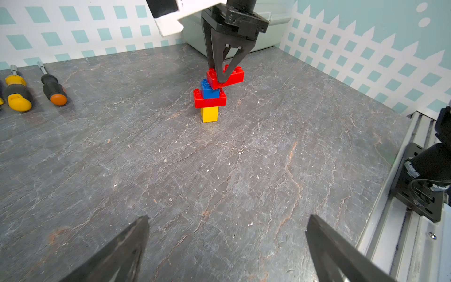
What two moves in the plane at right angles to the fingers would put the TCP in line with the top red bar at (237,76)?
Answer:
1.9 centimeters right and 5.0 centimeters up
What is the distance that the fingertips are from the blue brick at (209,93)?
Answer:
24.4 centimeters
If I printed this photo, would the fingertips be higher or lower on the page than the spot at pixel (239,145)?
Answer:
Lower
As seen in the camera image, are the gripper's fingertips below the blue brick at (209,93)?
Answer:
Yes
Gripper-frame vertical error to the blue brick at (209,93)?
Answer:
2.2 centimeters up
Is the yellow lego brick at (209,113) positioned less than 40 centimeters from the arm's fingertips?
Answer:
Yes
